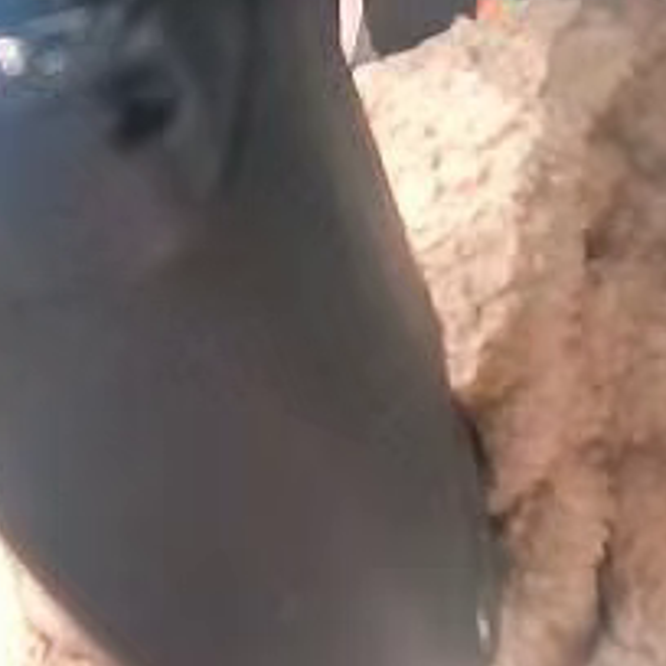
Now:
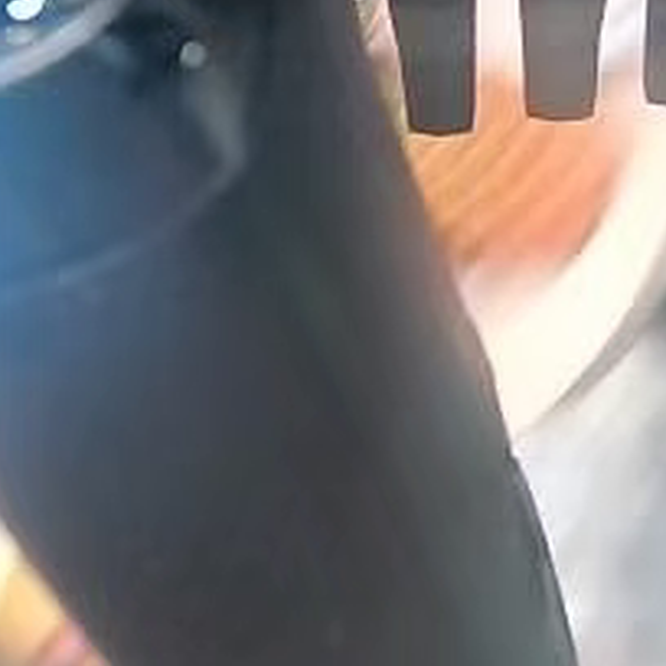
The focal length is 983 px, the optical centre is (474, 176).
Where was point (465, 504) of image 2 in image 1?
on the gripper
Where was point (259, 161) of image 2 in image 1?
on the gripper
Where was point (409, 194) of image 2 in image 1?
on the gripper
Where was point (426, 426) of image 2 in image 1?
on the gripper
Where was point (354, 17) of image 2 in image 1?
on the gripper
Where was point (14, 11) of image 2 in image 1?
moved
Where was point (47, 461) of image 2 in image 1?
on the gripper
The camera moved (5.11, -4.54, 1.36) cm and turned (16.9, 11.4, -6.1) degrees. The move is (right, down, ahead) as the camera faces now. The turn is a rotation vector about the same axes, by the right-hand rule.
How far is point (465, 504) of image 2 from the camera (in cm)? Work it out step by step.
In image 1: it moves with the camera, so can't triangulate
Depth by eye ≈ 8.9 cm
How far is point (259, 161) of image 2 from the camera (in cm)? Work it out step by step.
In image 1: it moves with the camera, so can't triangulate
Depth by eye ≈ 6.5 cm
